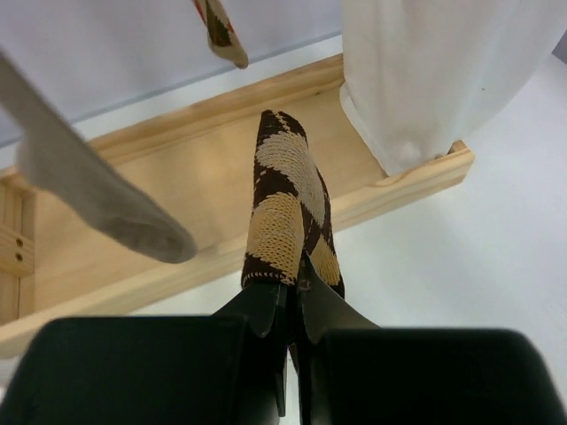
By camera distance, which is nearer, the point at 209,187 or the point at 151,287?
the point at 151,287

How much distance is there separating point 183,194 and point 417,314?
32.0 centimetres

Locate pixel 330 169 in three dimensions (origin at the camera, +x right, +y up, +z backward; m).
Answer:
(0.055, 0.057, -0.456)

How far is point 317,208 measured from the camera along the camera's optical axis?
0.160m

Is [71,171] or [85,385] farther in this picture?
[71,171]

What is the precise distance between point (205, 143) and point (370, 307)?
31.7 cm

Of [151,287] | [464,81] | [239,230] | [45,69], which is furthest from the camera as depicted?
[45,69]

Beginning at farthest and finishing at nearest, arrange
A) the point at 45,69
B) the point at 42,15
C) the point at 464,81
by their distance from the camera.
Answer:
the point at 45,69
the point at 42,15
the point at 464,81

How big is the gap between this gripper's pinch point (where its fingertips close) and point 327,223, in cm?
3.4

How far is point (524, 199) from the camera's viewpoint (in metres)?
0.411

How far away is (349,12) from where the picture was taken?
15.70 inches

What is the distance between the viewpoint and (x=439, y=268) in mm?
381

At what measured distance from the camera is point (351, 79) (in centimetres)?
47.8

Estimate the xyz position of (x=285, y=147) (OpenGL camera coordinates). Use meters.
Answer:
(-0.001, 0.027, -0.142)

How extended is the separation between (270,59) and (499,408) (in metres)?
0.628

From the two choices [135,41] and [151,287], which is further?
[135,41]

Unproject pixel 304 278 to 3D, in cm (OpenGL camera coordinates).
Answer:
(0.5, -2.1, -10.9)

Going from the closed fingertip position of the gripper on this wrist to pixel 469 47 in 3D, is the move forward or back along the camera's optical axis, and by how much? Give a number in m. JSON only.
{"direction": "forward", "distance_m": 0.122}

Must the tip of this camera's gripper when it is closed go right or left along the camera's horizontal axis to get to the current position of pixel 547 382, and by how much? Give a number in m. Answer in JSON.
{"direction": "right", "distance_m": 0.022}

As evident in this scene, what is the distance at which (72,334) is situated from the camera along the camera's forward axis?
34mm

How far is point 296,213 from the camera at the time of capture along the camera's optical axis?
126mm

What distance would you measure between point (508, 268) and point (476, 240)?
0.143 ft

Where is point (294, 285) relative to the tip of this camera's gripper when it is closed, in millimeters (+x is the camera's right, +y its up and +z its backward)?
(1, -2, 46)

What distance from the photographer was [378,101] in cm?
43.8

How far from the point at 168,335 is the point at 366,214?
0.385 metres

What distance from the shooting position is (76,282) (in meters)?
0.412

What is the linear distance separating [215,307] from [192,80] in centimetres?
40.4
